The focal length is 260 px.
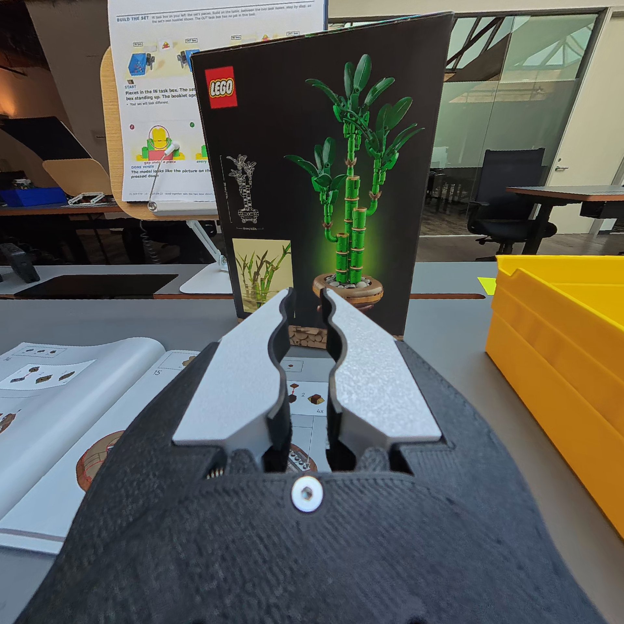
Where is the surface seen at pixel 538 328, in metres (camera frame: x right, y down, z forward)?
(0.172, 0.013, 0.200)

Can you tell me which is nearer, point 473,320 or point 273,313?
point 273,313

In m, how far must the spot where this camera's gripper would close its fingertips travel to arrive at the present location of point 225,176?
0.16

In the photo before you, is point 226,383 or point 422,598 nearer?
point 422,598

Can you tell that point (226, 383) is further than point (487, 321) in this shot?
No

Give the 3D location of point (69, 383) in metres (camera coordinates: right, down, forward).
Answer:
(-0.222, 0.065, 0.240)

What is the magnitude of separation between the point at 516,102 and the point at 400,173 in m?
4.69

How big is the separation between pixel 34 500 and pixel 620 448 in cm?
34.1

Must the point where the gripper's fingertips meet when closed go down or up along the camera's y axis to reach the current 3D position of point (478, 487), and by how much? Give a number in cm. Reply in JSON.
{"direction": "down", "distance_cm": 5.0}

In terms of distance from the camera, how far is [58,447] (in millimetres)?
190

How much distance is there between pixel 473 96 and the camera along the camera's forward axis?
3297mm

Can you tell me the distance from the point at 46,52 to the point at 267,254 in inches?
231.48

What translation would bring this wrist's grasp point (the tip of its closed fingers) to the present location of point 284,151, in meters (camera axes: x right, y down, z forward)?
(-0.021, -0.121, 0.066)

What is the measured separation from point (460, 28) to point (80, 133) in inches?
209.25

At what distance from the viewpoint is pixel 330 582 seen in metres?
0.04

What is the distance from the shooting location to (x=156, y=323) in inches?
14.07

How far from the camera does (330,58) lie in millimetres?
185

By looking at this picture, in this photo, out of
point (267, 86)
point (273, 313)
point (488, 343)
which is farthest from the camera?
point (488, 343)

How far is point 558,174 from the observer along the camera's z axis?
3.55 m

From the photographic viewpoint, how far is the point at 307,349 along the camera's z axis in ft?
0.97

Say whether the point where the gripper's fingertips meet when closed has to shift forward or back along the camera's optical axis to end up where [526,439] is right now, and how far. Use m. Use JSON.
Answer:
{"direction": "forward", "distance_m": 0.040}

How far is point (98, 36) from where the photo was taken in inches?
133.43

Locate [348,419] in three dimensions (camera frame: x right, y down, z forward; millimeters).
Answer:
(10, 28, 69)

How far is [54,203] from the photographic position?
187.2cm

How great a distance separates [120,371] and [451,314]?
394 mm

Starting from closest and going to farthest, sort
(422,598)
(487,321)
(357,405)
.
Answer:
(422,598) → (357,405) → (487,321)

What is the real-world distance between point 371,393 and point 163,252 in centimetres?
319.9
